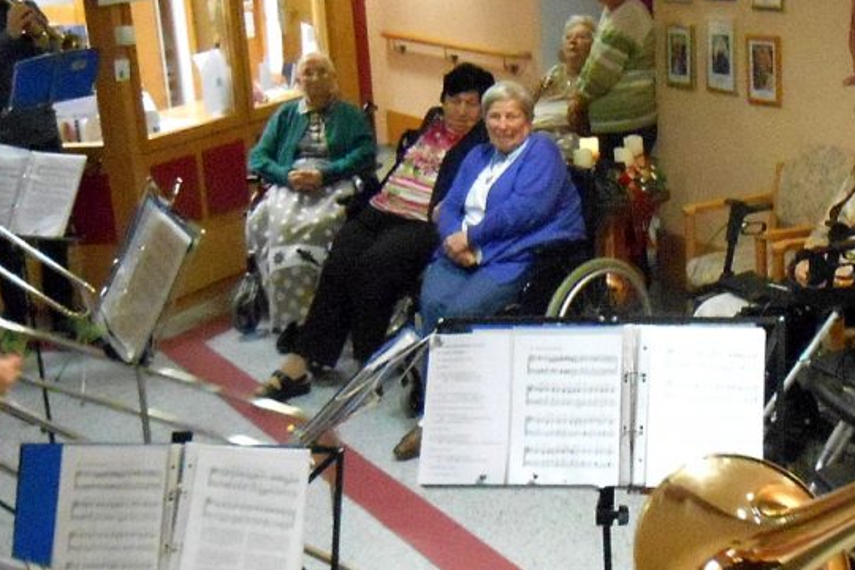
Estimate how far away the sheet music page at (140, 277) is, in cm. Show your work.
Edge pixels: (174, 210), (111, 351)
Real size ≈ 35.2 cm
Size in pixels = √((174 − 111)² + (351 − 210)²) = 154 px
Focal length ≈ 1390 px
Depth = focal length × real size ÷ size in pixels = 1390 × 35.2 ÷ 154 = 317.7 cm
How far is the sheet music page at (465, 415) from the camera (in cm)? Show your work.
Edge pixels: (472, 327), (468, 485)
Real size ≈ 26.9 cm
Size in pixels = √((472 − 468)² + (485 − 327)²) = 158 px
Depth = focal length × real size ÷ size in pixels = 1390 × 26.9 ÷ 158 = 236.7 cm
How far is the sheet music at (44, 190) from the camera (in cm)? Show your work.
Edge pixels: (59, 152), (37, 239)
Real size ≈ 29.9 cm
Size in pixels = √((59 − 37)² + (239 − 152)²) = 90 px
Depth = focal length × real size ÷ size in pixels = 1390 × 29.9 ÷ 90 = 461.8 cm
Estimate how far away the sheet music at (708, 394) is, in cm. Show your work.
Edge pixels: (651, 324), (651, 487)
Real size ≈ 26.8 cm
Size in pixels = 487 − 324 = 163 px
Depth = focal length × real size ÷ size in pixels = 1390 × 26.8 ÷ 163 = 228.5 cm
